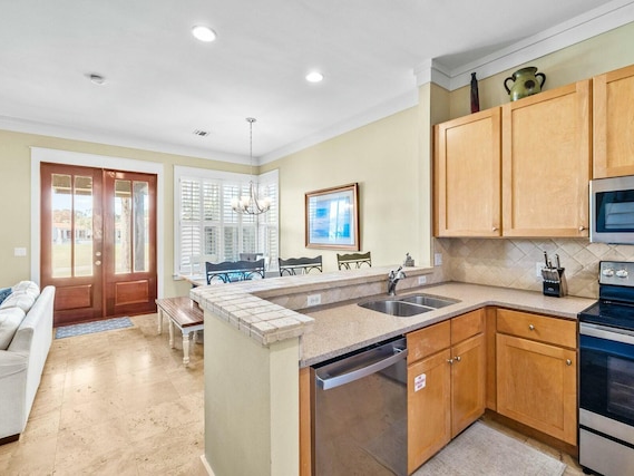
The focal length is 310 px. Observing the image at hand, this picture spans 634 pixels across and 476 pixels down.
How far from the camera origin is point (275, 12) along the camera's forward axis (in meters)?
2.19

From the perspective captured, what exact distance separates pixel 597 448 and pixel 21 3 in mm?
4485

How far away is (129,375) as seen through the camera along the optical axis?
9.81 feet

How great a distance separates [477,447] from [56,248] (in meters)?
5.57

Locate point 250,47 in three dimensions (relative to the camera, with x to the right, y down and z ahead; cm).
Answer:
(-56, -159, 258)

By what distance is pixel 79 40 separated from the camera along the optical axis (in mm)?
2446

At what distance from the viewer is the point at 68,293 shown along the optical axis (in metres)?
4.59

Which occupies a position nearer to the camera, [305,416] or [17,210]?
[305,416]

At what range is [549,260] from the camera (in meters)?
2.46

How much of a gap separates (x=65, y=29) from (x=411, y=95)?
3.18 metres

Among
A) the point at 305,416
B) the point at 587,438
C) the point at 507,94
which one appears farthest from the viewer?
the point at 507,94

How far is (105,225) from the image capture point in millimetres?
4826

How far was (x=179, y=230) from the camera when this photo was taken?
5.38 meters

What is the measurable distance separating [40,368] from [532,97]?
4.64m

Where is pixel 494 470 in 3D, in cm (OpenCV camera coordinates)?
(103, 136, 182)

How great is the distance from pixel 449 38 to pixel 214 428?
322 centimetres

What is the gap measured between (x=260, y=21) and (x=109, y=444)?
10.2 ft

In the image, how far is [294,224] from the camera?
17.9 feet

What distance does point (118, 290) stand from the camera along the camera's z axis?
499cm

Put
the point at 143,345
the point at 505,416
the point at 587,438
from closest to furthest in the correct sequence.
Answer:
the point at 587,438 → the point at 505,416 → the point at 143,345

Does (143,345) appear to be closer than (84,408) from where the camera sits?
No

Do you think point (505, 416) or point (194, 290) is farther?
point (505, 416)

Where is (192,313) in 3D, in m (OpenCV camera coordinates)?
(-1.42, 0.86, 3.51)
